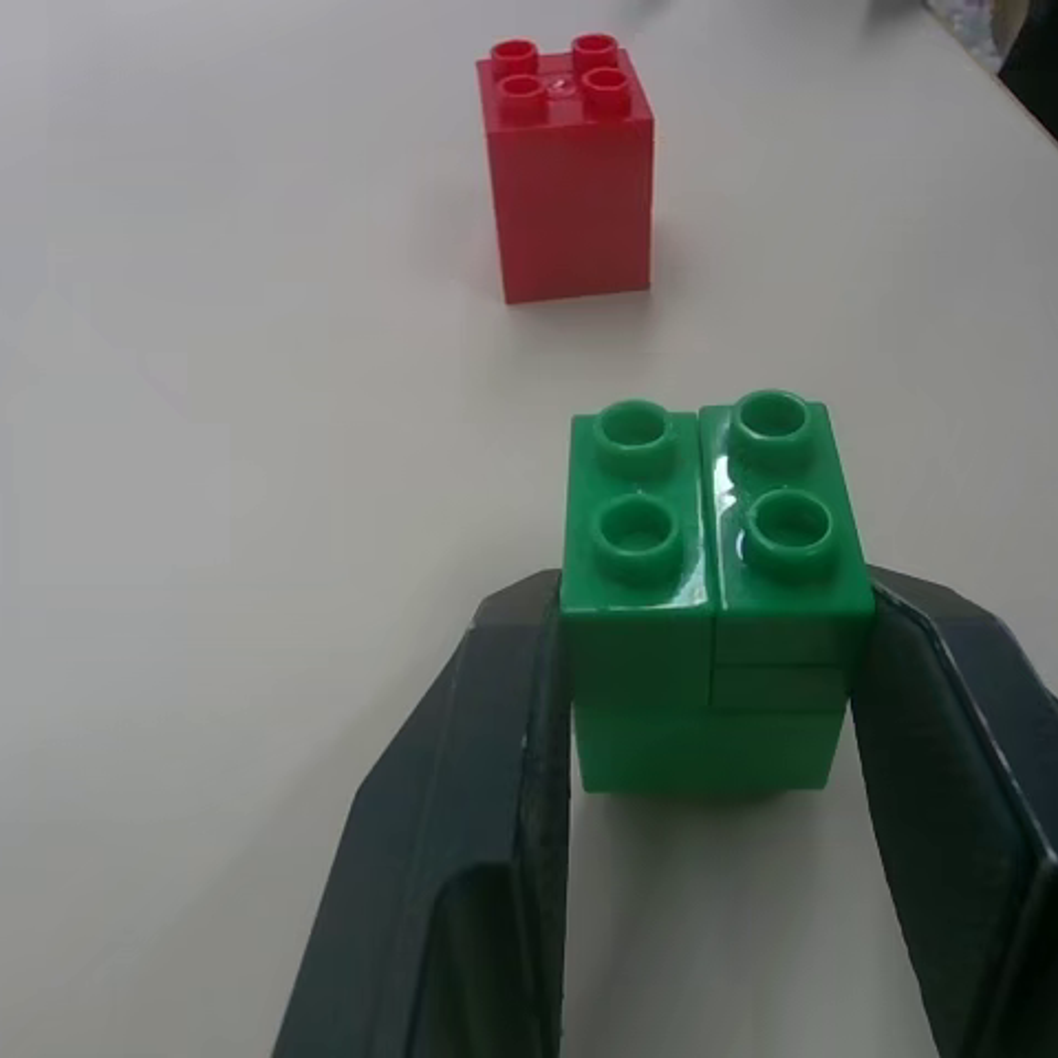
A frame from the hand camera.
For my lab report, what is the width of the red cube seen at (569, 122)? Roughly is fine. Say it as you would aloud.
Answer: Thirty-one millimetres
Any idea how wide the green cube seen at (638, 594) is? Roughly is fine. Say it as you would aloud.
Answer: Fifteen millimetres
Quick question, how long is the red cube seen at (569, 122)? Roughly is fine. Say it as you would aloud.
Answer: Fifty millimetres
